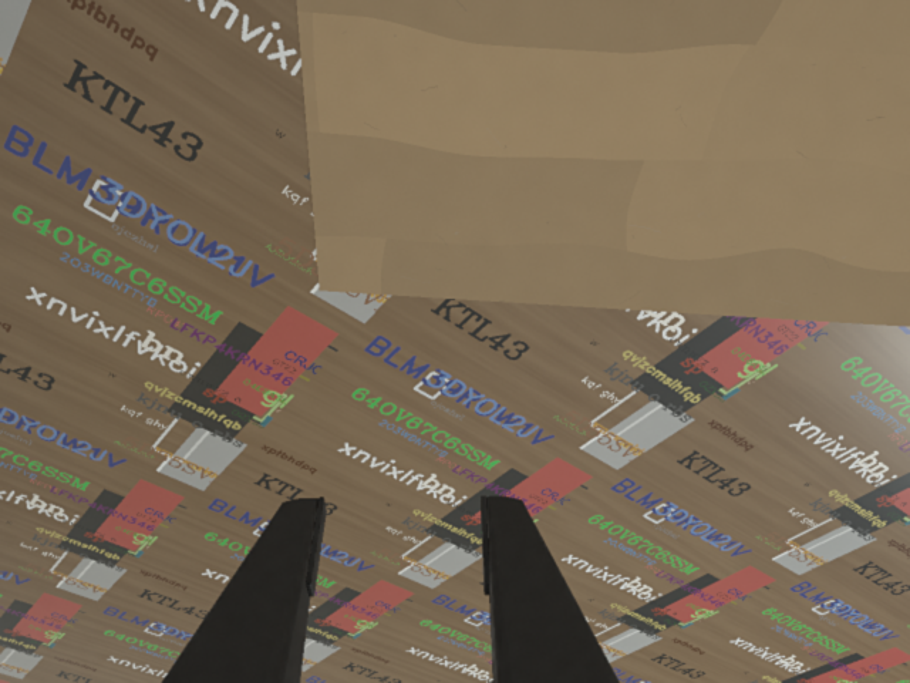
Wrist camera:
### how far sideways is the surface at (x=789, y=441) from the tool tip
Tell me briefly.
Probably 20.7 cm to the right.

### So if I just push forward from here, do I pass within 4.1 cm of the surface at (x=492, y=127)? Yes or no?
Yes.

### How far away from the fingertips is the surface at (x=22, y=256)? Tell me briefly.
29.7 cm away.

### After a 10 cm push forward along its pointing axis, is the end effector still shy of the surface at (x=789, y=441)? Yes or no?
Yes.

